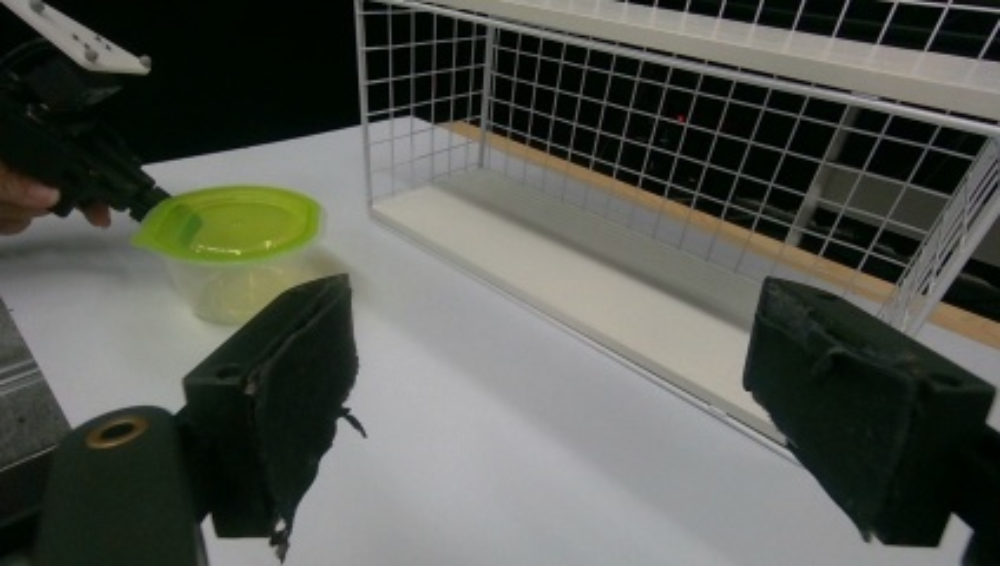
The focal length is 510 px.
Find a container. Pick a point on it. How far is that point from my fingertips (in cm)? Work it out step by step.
Where the fingertips would meet: at (539, 312), depth ≈ 11.2 cm
Container: at (229, 234), depth ≈ 32.3 cm
Forward = object depth − fingertip depth = 32.3 − 11.2 = 21.1 cm
Right of the fingertips ≈ -17.9 cm
Down from the fingertips ≈ -3.7 cm
Total distance = √(forward² + right² + down²) = √(21.1² + (-17.9)² + (-3.7)²) = 27.9 cm
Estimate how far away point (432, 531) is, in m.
0.23
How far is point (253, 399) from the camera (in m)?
0.06
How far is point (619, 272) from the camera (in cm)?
41.3
